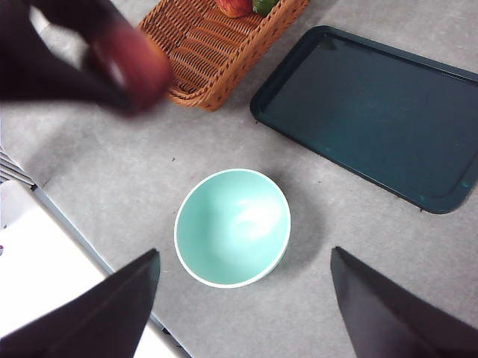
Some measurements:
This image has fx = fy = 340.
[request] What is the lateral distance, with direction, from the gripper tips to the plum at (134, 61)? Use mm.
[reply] 58 mm to the left
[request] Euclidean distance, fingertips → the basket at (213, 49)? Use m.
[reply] 0.446 m
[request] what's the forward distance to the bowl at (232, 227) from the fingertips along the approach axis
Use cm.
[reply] 23.2 cm
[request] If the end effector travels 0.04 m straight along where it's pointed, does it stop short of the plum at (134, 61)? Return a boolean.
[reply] true
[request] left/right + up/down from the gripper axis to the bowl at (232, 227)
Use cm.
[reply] 1.4 cm to the left / 11.8 cm down
